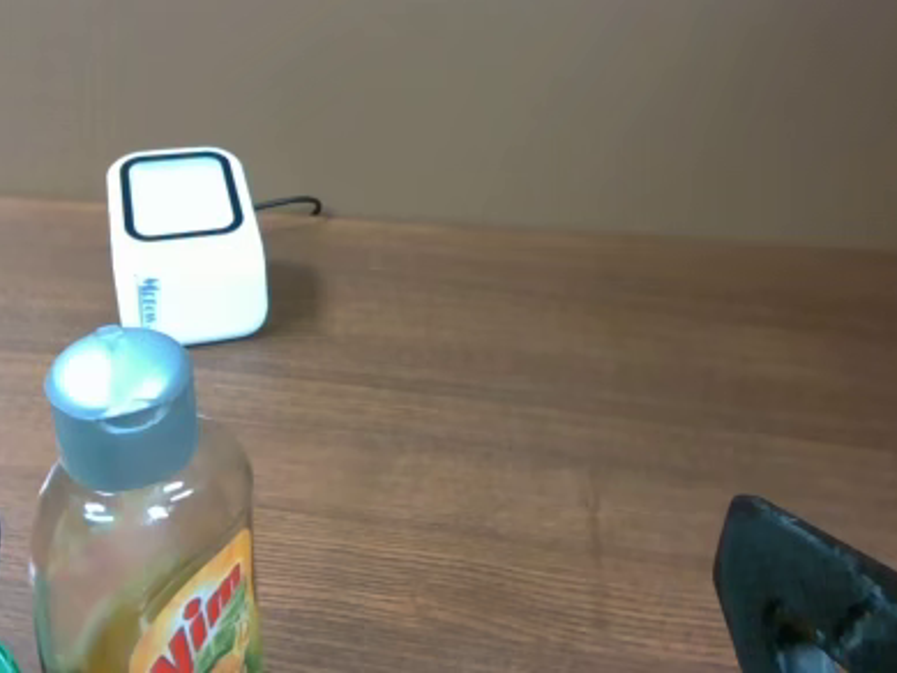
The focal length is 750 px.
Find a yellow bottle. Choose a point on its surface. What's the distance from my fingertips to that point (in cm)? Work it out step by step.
Where the fingertips would meet: at (355, 531), depth ≈ 9.5 cm
Yellow bottle: at (141, 533), depth ≈ 16.2 cm
Forward = object depth - fingertip depth = 16.2 - 9.5 = 6.7 cm
Right of the fingertips ≈ -4.7 cm
Down from the fingertips ≈ 2.5 cm
Distance = √(forward² + right² + down²) = √(6.7² + (-4.7)² + 2.5²) = 8.6 cm
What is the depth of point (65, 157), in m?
0.649
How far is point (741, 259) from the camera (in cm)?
57.0
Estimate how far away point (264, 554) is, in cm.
31.9
